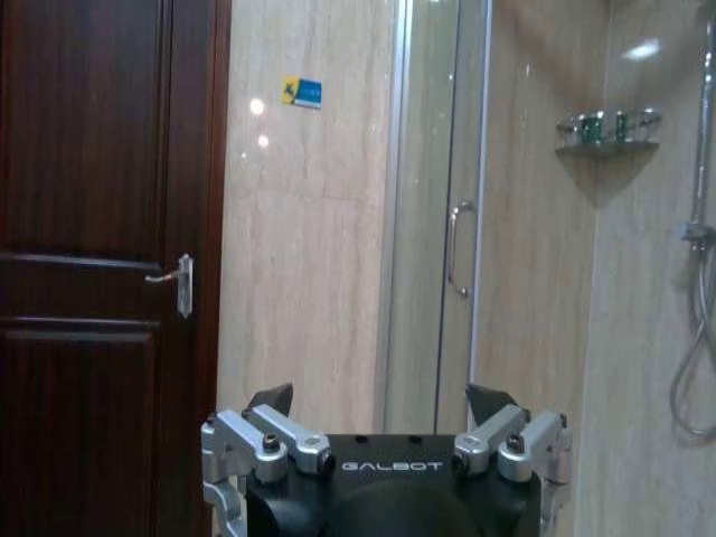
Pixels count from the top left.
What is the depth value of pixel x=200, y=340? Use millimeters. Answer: roughly 1042 millimeters
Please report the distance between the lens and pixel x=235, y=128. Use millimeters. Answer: roughly 1076 millimeters
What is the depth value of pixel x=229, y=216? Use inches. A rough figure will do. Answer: roughly 42 inches
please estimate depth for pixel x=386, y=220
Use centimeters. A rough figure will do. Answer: roughly 120 centimeters
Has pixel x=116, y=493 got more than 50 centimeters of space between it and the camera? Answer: yep
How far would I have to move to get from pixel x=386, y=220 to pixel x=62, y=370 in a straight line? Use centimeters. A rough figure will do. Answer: roughly 105 centimeters
